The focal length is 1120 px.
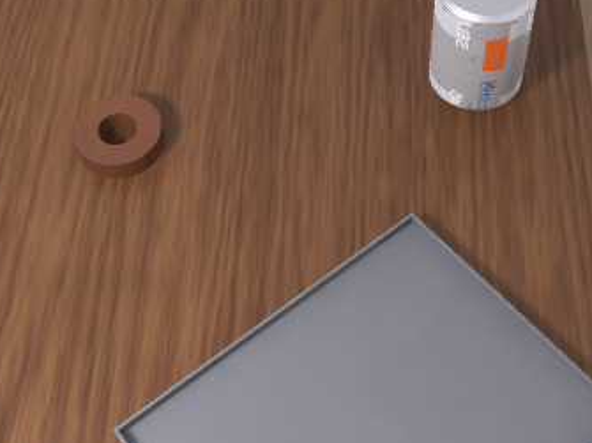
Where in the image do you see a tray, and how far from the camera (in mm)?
(366, 442), 766 mm

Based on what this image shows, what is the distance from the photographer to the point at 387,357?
79.8 cm

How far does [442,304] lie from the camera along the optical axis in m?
0.819

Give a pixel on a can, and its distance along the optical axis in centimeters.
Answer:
(481, 30), 83.1 centimeters

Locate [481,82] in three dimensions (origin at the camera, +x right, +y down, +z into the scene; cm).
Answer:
(14.3, -10.8, 88.0)

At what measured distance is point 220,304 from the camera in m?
0.828

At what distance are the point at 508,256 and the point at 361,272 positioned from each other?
107 mm

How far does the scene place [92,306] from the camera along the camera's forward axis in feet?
2.724

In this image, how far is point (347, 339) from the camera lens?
80.6cm

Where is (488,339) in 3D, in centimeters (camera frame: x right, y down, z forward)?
(13.2, 8.1, 80.3)

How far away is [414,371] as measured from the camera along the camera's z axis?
0.792 m

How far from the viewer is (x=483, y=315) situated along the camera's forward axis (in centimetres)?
81.3

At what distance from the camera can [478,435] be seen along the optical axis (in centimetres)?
76.6
